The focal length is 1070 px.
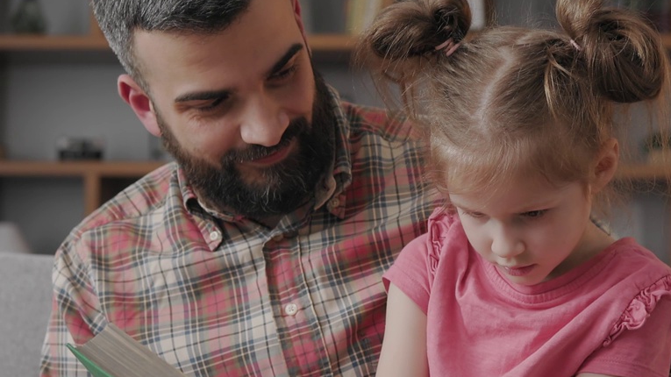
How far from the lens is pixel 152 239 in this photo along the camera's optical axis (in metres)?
1.55

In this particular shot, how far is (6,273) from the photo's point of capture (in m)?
1.77

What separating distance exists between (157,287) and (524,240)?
2.02 ft

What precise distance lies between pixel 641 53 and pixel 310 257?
58cm

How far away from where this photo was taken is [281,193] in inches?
57.3

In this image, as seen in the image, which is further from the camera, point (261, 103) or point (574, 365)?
point (261, 103)

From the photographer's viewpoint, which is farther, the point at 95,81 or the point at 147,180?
the point at 95,81

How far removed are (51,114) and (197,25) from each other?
112 inches

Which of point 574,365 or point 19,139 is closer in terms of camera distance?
point 574,365

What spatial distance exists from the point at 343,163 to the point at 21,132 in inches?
112

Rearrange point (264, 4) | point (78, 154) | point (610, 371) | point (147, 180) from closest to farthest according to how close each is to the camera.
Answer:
point (610, 371) → point (264, 4) → point (147, 180) → point (78, 154)

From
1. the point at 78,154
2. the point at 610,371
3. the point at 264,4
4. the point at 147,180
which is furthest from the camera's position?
the point at 78,154

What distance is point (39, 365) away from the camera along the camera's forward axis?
5.58ft

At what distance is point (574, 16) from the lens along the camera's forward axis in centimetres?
114

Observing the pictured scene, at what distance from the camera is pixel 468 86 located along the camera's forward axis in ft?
3.74

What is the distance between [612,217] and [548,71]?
0.44 m

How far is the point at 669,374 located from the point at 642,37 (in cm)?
42

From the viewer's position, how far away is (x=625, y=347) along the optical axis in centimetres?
109

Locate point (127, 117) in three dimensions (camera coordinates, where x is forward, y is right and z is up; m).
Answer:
(4.04, -0.77, 0.27)

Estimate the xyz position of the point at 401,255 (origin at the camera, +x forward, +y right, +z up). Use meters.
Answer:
(1.31, 0.08, -0.08)

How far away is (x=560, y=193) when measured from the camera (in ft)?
3.52

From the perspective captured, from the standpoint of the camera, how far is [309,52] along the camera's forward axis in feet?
5.05

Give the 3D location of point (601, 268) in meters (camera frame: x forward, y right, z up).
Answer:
(1.16, 0.29, -0.09)
